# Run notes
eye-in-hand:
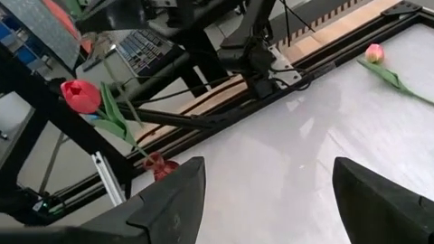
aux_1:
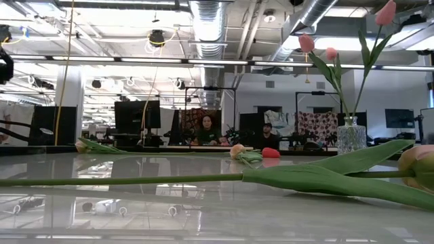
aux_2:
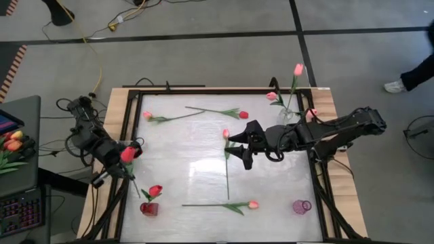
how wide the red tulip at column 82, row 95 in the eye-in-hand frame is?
around 0.04 meters
